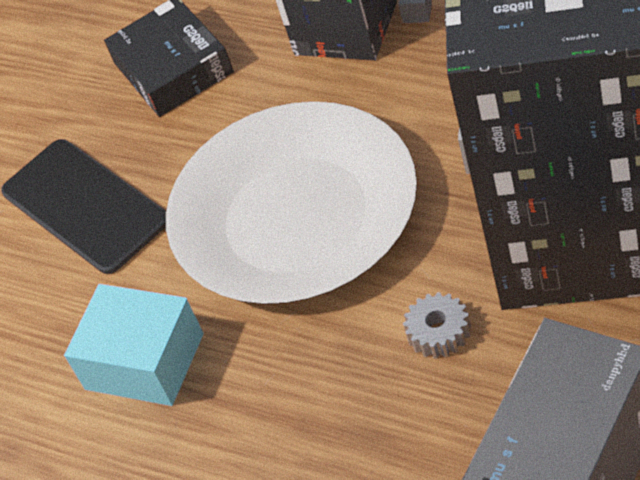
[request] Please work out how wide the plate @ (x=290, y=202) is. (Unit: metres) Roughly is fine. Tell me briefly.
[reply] My estimate is 0.2m.
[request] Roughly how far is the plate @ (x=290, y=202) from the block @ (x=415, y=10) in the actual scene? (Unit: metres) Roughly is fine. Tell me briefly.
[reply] About 0.2m.
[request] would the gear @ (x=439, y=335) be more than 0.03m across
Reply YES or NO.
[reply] YES
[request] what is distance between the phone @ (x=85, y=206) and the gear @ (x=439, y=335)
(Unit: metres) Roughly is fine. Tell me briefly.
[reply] ~0.3m
